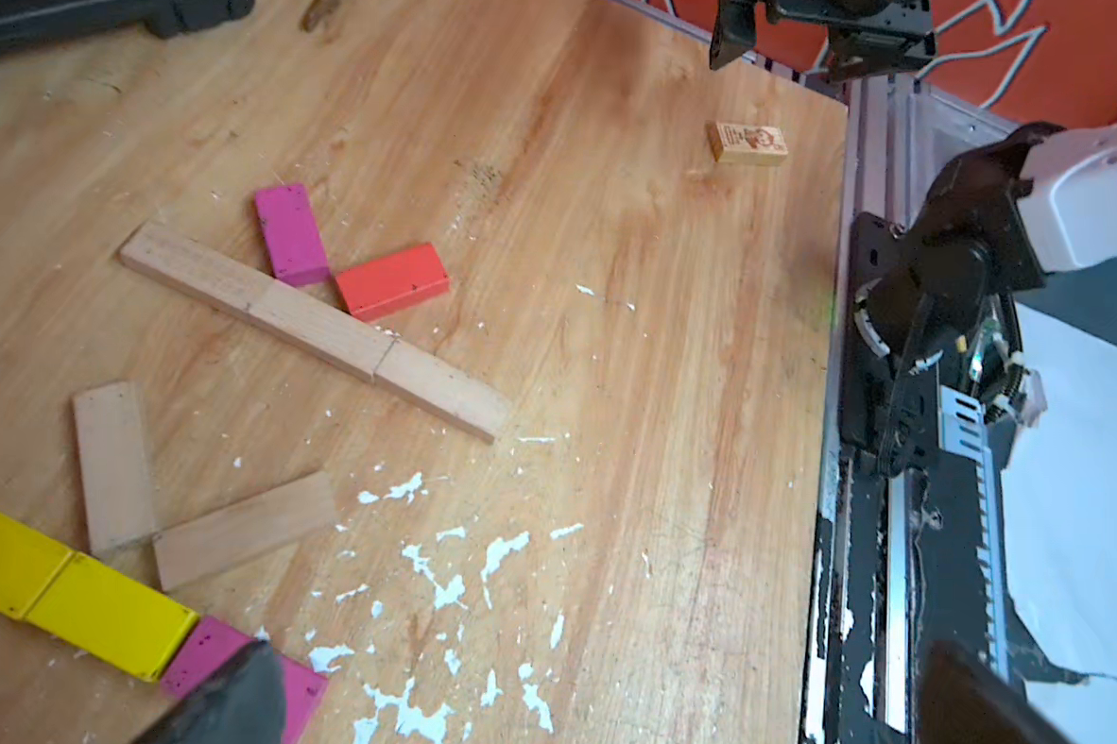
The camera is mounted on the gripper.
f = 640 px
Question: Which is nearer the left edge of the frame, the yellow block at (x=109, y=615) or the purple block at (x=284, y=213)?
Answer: The yellow block

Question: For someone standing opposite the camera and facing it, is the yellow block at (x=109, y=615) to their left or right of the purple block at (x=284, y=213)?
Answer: Right

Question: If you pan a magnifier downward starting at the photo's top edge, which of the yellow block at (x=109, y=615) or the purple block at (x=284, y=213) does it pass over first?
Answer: The purple block

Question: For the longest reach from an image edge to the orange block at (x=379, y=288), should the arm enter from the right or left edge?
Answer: Right

